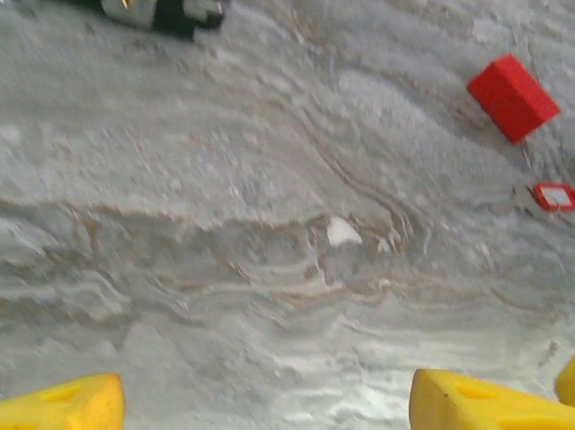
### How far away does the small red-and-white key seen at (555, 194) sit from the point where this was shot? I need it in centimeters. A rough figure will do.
Roughly 34 centimeters.

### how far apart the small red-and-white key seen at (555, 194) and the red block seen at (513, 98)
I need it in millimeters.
Roughly 79 millimeters.

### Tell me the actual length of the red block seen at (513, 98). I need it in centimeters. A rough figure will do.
Roughly 6 centimeters.

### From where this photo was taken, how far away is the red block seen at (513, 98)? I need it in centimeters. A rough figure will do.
Roughly 34 centimeters.

